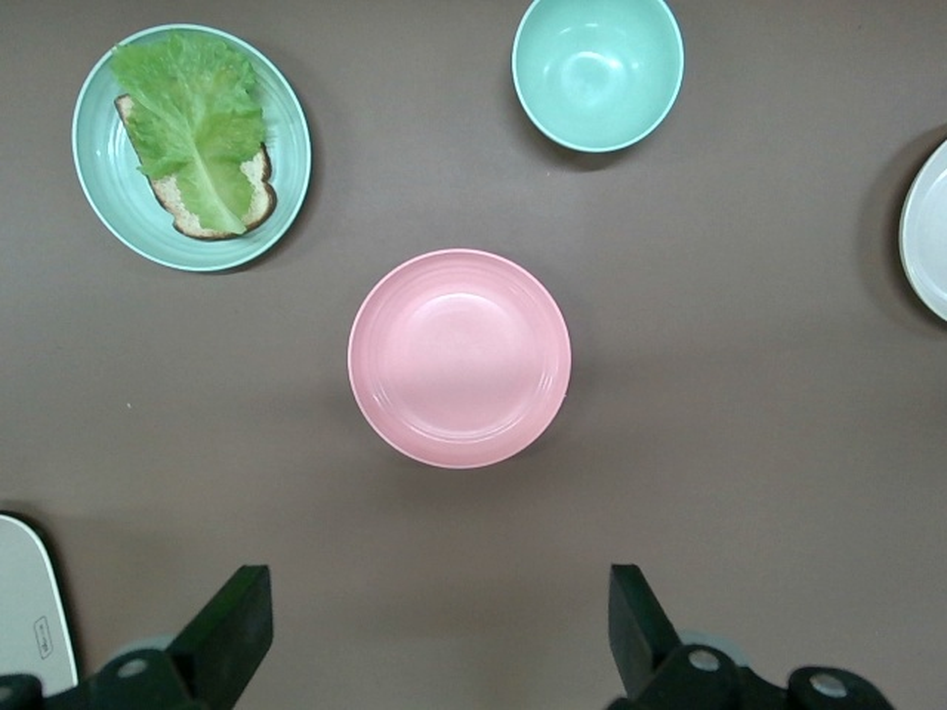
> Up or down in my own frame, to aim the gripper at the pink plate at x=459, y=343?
Up.
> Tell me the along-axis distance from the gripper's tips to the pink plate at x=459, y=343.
~371 millimetres.
